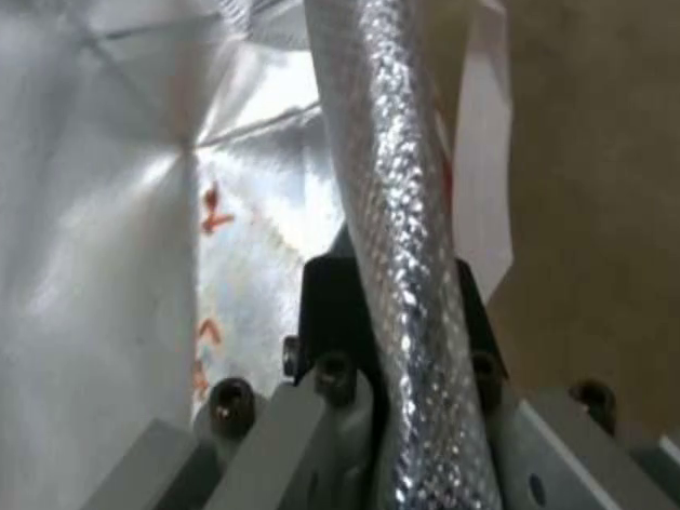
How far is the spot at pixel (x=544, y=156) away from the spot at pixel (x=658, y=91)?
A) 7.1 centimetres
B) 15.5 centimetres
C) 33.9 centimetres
B
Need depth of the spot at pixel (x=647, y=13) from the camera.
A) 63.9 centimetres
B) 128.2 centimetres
A
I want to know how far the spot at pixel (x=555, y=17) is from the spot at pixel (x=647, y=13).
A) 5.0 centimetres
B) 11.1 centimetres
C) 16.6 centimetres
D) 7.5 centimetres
B
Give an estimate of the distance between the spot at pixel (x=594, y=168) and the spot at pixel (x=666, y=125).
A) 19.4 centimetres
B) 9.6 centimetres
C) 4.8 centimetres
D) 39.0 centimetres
B
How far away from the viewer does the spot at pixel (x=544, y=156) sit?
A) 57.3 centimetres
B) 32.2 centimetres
A
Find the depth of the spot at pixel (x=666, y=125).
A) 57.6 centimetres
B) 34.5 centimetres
A
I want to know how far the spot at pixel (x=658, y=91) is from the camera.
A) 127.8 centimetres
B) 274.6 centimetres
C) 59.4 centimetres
C
